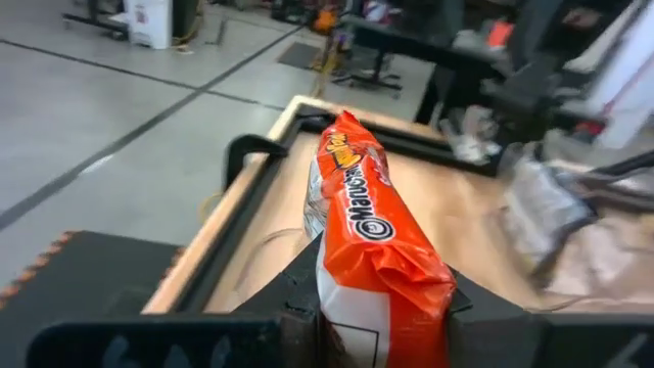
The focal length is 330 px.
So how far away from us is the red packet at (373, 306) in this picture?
6.4 cm.
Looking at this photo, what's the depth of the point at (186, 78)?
295.8 cm.
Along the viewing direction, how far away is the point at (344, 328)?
6.5 cm.
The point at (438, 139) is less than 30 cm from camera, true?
No.
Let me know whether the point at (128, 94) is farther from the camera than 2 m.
Yes.
